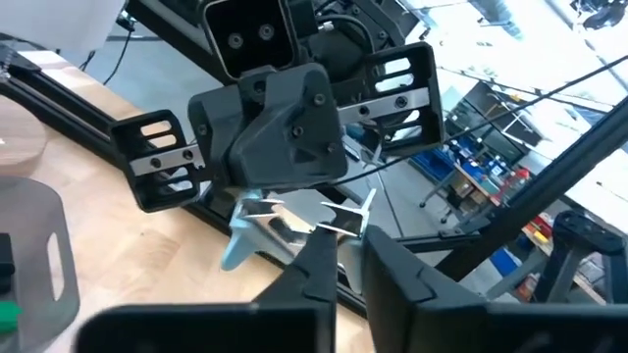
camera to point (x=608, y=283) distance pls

About 56.9 cm.

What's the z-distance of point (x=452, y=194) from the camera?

About 513.9 cm.

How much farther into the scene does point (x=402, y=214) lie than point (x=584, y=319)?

About 434.4 cm.

